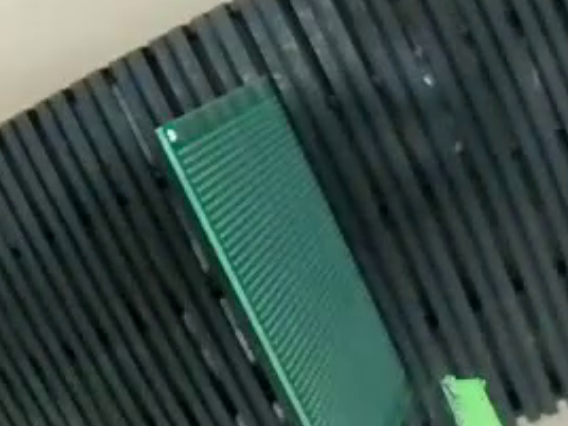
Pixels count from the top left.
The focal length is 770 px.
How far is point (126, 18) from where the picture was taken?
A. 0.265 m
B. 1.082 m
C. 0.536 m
A
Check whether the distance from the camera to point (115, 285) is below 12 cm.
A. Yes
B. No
B
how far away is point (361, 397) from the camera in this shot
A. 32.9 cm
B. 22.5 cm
B
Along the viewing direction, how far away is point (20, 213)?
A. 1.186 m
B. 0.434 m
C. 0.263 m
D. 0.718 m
C
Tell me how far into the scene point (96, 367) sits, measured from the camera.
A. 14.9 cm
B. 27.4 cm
B
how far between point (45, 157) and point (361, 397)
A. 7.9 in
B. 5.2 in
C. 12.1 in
B
